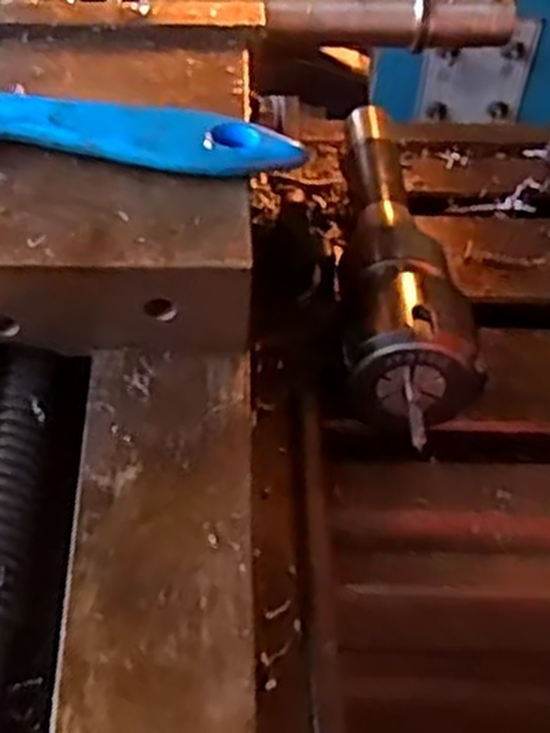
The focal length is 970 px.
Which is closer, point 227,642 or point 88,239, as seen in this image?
point 227,642

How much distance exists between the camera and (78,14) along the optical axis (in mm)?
338

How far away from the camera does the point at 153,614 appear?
0.833ft

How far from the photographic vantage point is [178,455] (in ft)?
0.926

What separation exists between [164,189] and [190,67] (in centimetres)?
6.2

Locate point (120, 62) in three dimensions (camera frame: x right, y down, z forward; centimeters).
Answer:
(-5.4, -10.6, 32.7)

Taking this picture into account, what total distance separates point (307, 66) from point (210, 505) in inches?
7.38

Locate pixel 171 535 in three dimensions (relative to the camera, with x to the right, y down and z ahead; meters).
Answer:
(-0.029, 0.046, 0.268)

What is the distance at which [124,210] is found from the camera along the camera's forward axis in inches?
11.21

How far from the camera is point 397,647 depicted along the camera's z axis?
1.253 ft

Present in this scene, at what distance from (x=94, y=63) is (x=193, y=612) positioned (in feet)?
0.619

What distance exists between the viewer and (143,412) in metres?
0.290

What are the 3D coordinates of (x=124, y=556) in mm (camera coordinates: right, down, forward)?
(-41, 51, 264)

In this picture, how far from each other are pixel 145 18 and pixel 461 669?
0.904ft

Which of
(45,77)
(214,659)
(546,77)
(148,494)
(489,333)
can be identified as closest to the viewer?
(214,659)

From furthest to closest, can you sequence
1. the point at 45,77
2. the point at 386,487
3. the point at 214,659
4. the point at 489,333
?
the point at 489,333, the point at 386,487, the point at 45,77, the point at 214,659

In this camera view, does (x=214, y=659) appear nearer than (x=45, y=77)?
Yes

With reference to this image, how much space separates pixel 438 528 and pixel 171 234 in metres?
0.155

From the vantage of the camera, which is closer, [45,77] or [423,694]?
[45,77]

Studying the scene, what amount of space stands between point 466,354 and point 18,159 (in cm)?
16.4

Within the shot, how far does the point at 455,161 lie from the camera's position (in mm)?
470

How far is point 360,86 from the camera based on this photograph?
38.0 centimetres

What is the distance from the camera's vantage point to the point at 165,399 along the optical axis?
293mm
